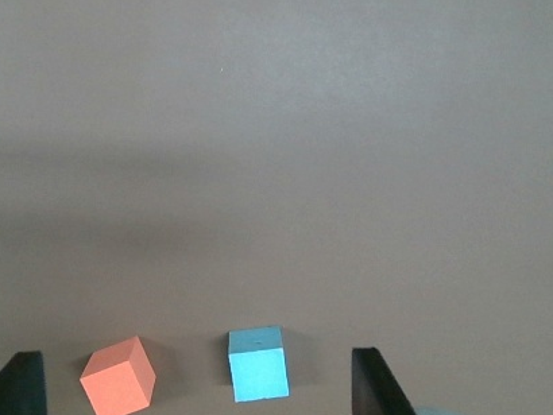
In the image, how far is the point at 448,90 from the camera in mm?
602

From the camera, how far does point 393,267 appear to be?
2.104 ft

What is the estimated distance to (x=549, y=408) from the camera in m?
0.697

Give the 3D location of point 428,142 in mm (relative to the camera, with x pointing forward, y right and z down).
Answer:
(613, 174, -76)

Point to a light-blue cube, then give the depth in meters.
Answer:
[258,361], 0.592 meters

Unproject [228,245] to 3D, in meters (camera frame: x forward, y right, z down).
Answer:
(0.619, -0.057, 0.045)

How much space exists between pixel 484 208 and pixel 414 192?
8.6 cm

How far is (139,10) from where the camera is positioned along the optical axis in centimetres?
55.5

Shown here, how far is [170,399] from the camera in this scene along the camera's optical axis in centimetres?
65.5

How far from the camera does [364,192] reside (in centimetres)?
61.9

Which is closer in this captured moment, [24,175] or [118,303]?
[24,175]

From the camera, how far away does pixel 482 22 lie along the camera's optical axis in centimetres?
58.9

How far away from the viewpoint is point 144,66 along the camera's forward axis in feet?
1.865

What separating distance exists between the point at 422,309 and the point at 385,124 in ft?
0.752

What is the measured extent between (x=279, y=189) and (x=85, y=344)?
302 millimetres

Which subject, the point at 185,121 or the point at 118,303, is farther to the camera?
the point at 118,303

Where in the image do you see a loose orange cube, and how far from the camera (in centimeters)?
(119, 377), 57.7 centimeters

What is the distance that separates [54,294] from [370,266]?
378mm
